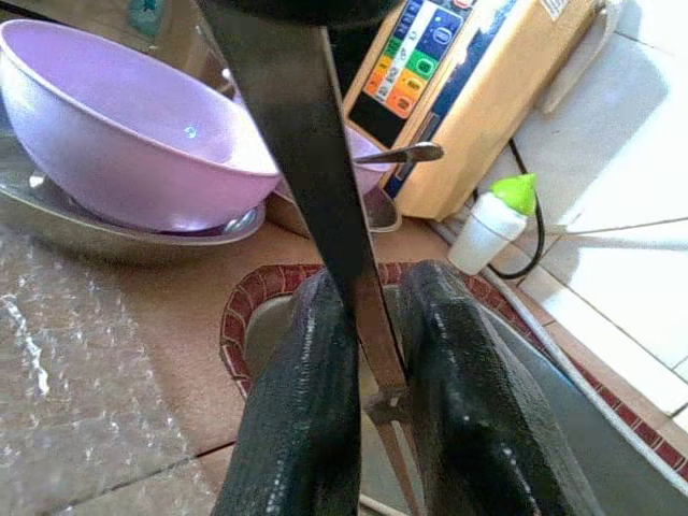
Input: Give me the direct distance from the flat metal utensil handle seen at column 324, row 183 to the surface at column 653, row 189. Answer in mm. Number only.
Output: 493
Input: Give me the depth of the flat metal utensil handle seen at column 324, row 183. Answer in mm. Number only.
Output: 57
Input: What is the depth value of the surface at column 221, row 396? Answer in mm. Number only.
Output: 176
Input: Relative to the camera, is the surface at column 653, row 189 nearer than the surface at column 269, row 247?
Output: No
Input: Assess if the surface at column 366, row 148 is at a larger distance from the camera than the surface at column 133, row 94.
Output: Yes
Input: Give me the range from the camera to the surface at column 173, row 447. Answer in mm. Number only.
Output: 147
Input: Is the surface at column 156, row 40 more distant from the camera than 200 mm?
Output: Yes
